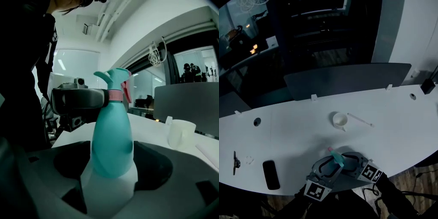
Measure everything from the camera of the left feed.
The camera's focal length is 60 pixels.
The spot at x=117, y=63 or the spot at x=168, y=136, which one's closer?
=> The spot at x=168, y=136
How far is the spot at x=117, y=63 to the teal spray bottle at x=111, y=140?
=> About 158 cm
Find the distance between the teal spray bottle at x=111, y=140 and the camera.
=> About 7 cm
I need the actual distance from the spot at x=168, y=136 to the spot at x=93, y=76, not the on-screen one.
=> About 185 cm
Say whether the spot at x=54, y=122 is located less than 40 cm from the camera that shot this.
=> Nope
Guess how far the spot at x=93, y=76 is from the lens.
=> About 160 cm
